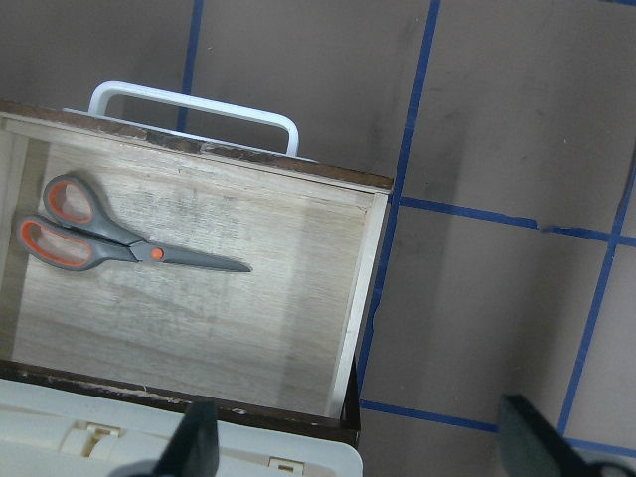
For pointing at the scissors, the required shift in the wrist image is up.
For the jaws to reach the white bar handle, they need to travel 17.9 cm to the left, 15.3 cm up and 21.2 cm forward.
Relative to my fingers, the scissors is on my left.
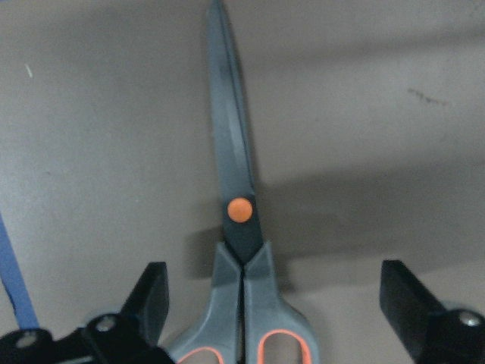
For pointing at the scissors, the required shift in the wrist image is down.
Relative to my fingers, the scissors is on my left.
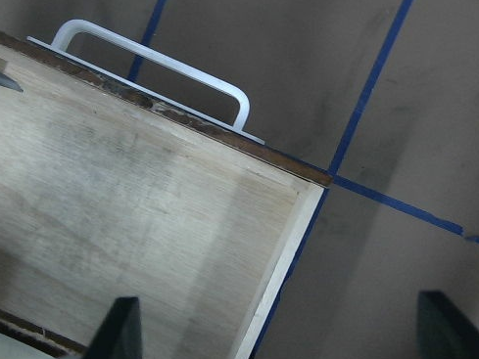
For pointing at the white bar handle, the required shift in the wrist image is up.
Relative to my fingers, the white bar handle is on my left.
